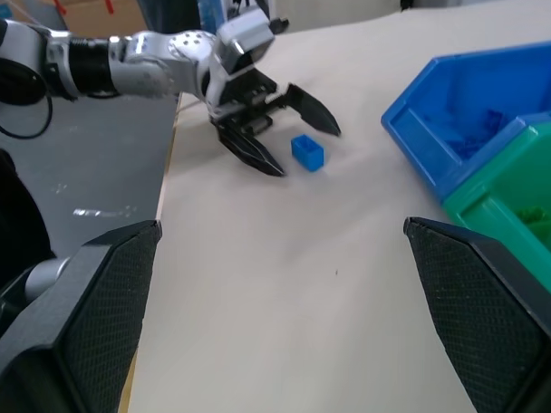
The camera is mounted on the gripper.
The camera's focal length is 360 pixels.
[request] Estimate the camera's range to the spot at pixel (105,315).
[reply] That's 66 millimeters.
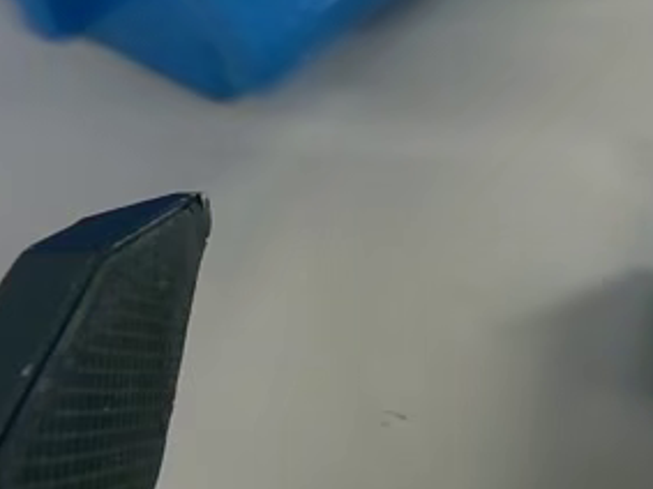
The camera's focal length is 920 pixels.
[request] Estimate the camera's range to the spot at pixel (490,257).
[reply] That's 152 millimeters.
